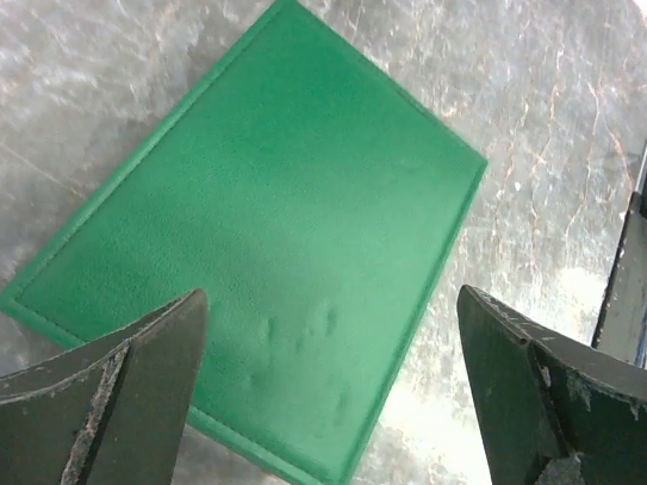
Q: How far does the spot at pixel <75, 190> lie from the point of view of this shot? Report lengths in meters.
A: 0.283 meters.
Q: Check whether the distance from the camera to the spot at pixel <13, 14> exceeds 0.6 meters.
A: No.
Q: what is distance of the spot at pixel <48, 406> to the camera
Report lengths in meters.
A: 0.069 meters.
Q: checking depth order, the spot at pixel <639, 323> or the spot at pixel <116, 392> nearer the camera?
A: The spot at pixel <116, 392>.
